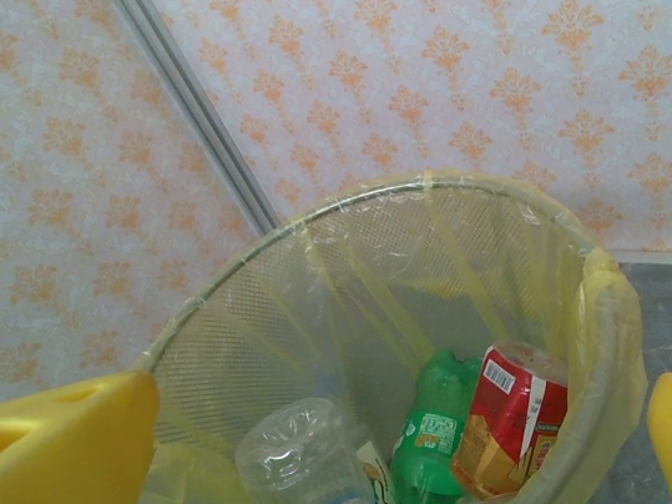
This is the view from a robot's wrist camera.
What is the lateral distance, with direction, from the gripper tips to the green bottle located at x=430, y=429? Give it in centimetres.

right 2.0 centimetres

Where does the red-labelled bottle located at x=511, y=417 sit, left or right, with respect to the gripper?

right

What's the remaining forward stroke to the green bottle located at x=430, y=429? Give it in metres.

0.187 metres

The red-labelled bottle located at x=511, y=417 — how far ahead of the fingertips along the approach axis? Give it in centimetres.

14.4 centimetres

